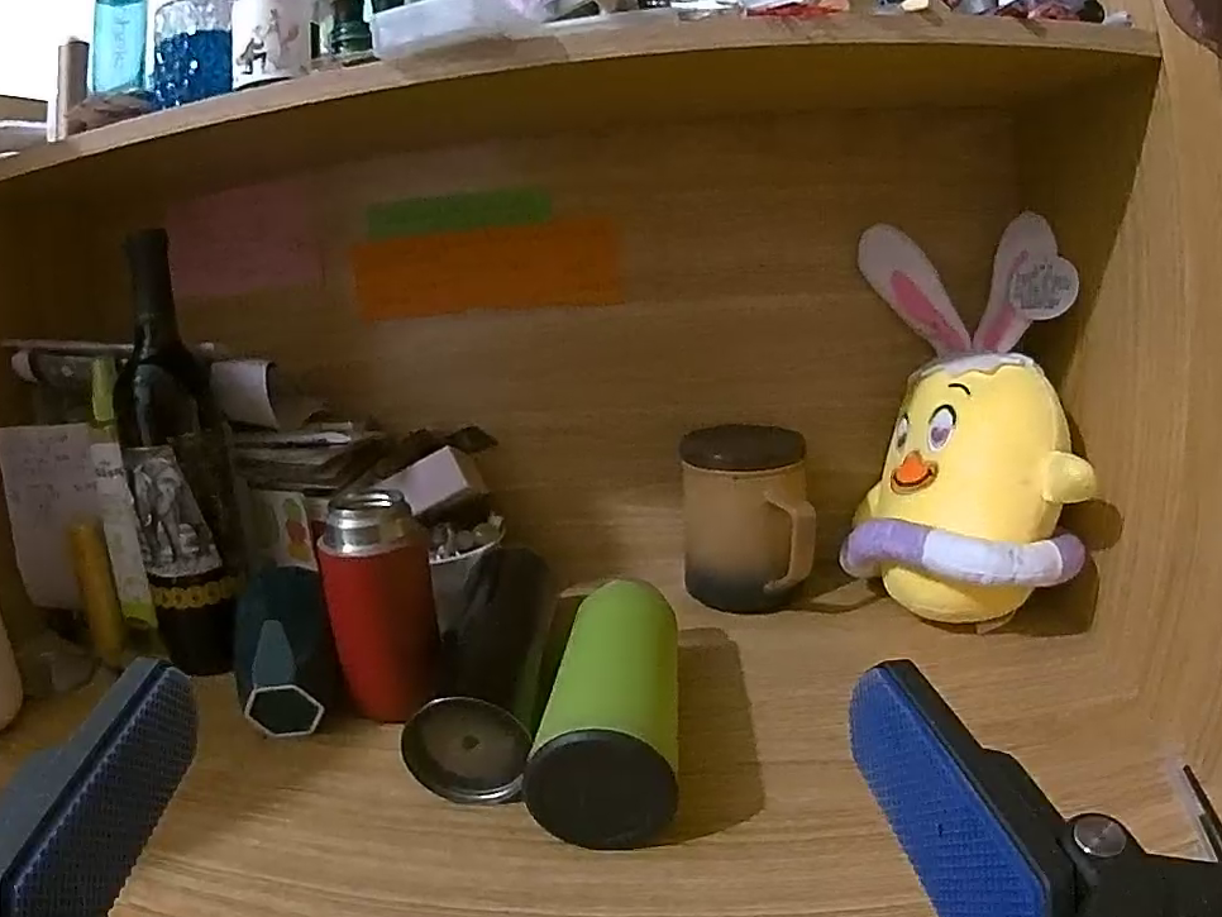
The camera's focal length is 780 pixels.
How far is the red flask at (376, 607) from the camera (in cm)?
44.2
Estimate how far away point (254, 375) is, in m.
0.507
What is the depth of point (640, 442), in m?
0.599
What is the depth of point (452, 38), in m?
0.327
